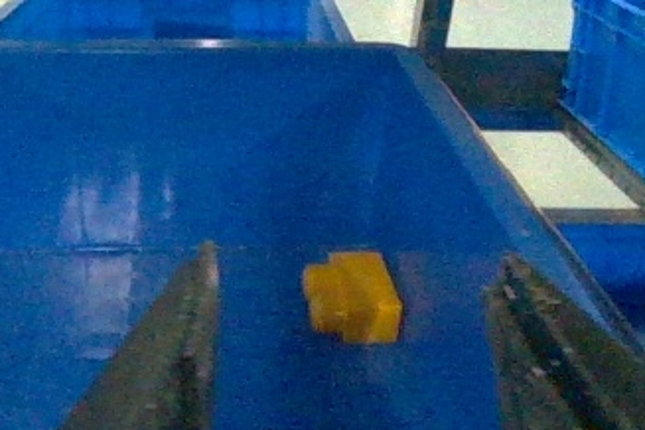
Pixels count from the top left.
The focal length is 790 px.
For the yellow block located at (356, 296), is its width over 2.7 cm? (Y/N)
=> Y
